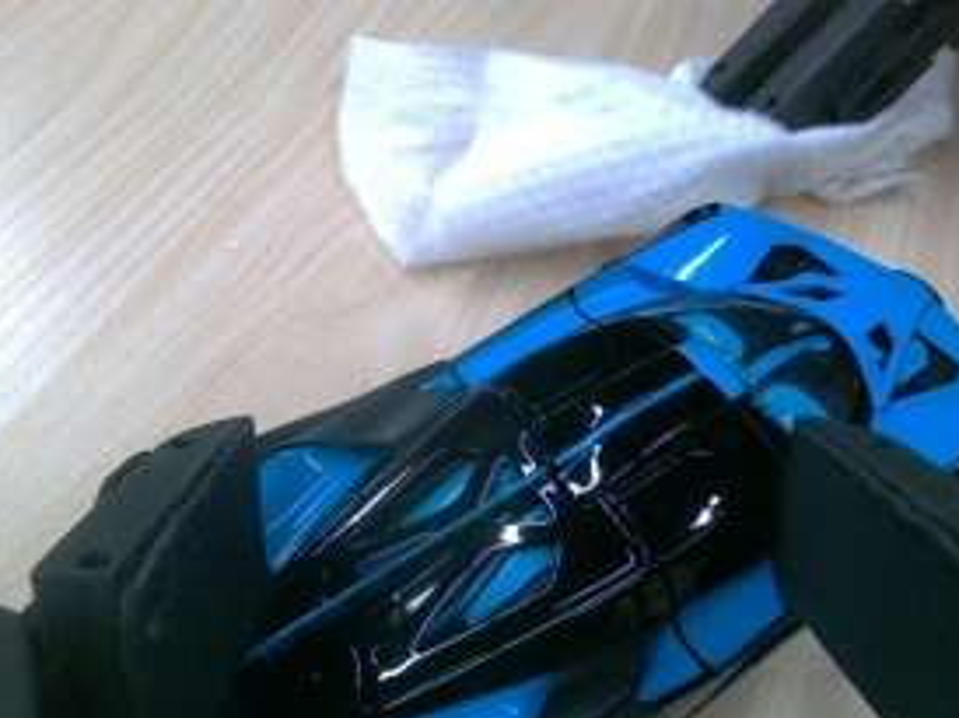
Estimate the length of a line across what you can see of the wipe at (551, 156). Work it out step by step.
True size ≈ 13.7 cm
Edges: (340, 150), (910, 168)
Size in pixels = √((910 - 340)² + (168 - 150)²) = 570 px
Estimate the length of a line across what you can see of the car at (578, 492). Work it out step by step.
True size ≈ 5.4 cm
Edges: (496, 333), (692, 713)
Size in pixels = √((692 - 496)² + (713 - 333)²) = 428 px
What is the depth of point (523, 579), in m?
0.081
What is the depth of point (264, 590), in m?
0.081
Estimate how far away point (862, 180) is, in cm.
17.4
